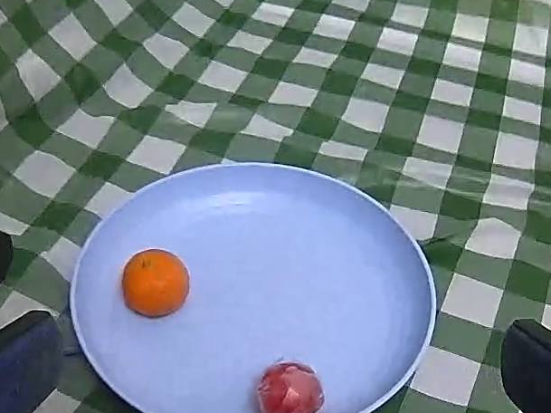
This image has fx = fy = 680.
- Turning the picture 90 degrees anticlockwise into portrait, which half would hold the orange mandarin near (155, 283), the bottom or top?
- Bottom
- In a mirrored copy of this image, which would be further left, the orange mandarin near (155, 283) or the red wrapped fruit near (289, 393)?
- The red wrapped fruit
